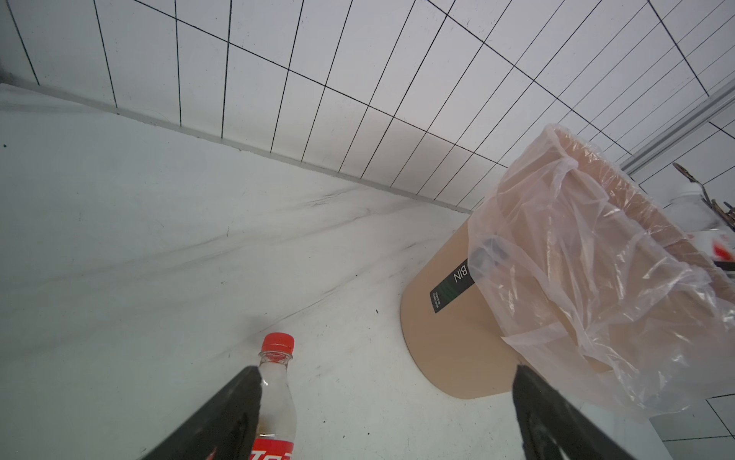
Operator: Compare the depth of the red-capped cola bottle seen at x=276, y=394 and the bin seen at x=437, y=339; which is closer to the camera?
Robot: That's the red-capped cola bottle.
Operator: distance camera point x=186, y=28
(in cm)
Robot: About 33.0 centimeters from the camera.
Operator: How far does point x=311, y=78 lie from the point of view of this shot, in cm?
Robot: 40.1 centimeters or so.
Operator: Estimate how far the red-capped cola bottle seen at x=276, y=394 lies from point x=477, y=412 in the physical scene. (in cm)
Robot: 29.2 centimeters or so.
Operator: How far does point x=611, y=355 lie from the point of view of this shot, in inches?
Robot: Close to 7.0 inches.
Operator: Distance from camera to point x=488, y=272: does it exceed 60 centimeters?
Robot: no
